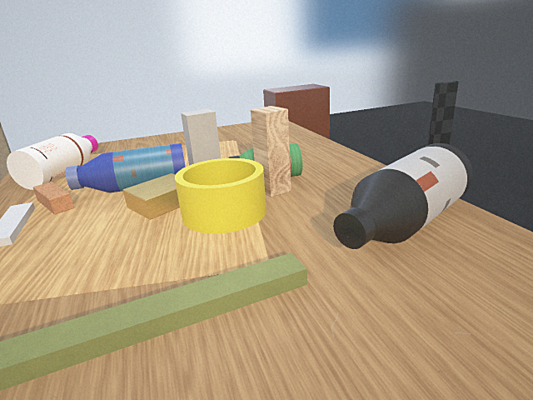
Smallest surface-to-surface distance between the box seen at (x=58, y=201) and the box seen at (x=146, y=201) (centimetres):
7 cm
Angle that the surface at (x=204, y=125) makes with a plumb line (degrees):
0 deg
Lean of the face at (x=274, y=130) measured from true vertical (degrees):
0 deg
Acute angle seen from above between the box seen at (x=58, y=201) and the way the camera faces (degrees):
44 deg
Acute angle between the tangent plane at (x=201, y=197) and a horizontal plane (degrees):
90 deg
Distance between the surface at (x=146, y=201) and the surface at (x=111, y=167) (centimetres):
10 cm
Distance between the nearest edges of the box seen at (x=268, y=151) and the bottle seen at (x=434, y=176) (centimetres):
11 cm
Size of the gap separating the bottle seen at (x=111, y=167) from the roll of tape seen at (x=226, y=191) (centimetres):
6 cm
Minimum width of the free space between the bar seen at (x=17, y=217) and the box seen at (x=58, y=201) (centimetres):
1 cm
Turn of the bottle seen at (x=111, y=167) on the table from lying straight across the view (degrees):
15 deg
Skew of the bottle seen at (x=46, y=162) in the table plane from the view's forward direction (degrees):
14 deg
